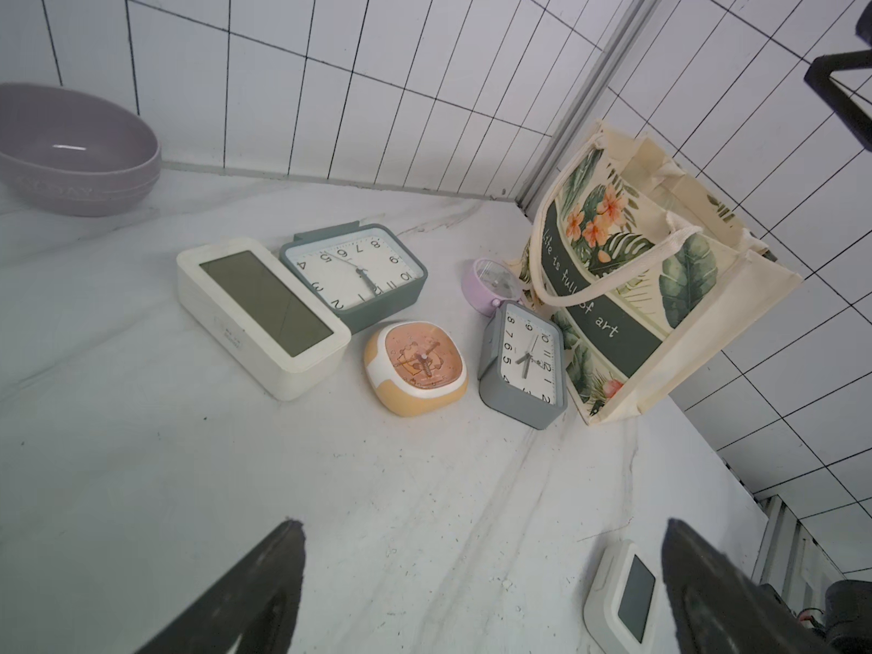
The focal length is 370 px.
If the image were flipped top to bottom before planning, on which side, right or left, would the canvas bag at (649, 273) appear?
right
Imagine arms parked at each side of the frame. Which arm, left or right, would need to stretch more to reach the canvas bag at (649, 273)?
left
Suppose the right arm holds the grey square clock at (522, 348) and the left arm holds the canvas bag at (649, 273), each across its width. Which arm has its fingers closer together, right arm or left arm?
right arm
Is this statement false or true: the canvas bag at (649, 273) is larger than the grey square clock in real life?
true
